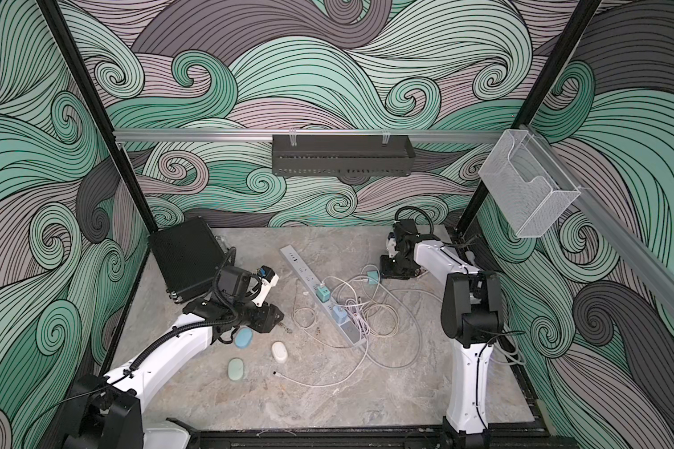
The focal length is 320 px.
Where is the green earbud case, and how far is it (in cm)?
(236, 366), 87.5 cm
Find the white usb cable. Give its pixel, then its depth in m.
(335, 346), 0.933 m
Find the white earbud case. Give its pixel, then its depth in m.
(279, 351), 0.902 m
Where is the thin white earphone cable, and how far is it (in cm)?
(292, 309), 100.7 cm
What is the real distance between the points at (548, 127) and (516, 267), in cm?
39.6
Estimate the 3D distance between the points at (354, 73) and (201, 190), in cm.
62.2
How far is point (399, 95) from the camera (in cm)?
89.9
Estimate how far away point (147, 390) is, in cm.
45.0
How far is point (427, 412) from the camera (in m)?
0.822
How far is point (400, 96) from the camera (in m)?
0.901
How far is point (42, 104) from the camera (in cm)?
72.8
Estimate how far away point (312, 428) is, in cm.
80.9
